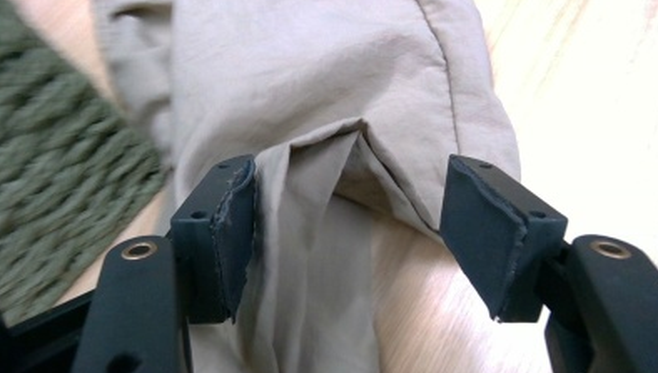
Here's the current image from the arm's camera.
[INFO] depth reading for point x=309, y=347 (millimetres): 109
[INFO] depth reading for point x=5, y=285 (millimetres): 116
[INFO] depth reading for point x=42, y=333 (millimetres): 64
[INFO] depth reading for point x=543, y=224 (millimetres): 72
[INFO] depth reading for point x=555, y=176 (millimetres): 142
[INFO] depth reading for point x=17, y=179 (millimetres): 102
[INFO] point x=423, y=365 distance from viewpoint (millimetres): 120
